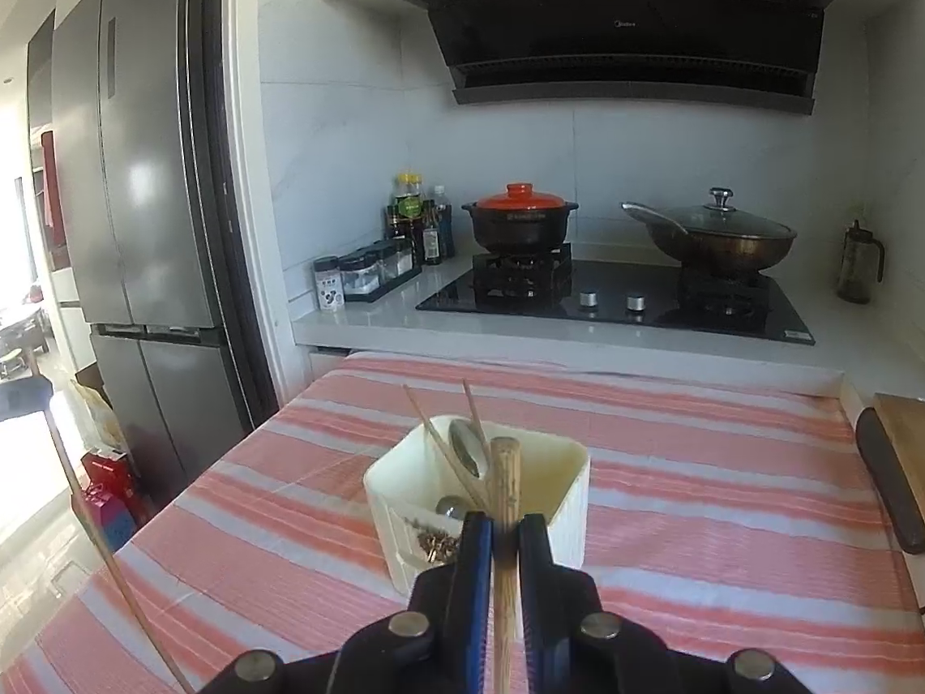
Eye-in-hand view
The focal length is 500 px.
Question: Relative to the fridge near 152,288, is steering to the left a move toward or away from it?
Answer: Toward.

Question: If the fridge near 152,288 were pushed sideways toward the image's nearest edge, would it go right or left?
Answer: Left.

